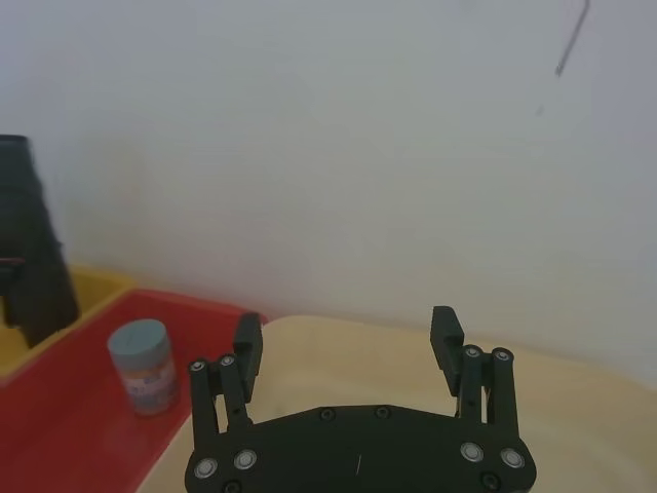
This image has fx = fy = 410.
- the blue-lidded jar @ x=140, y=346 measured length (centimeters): 9
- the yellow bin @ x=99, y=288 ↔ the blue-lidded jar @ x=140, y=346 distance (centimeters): 18
